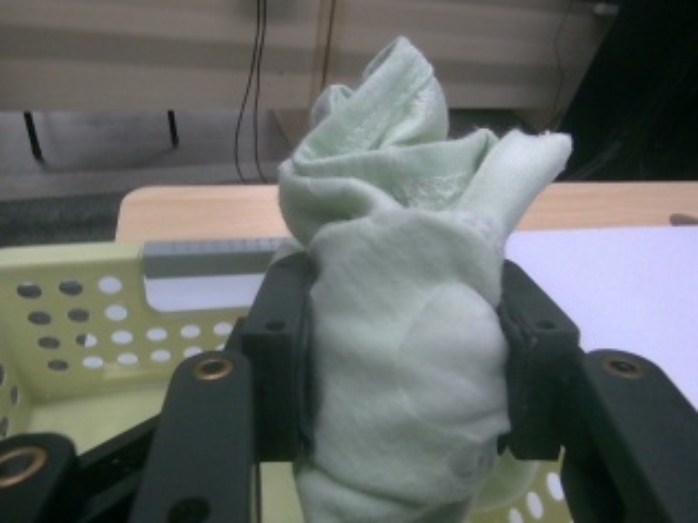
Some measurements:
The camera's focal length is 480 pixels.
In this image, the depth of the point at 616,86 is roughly 137 cm.
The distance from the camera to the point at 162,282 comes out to 22 cm.
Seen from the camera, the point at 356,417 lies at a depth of 8 cm.
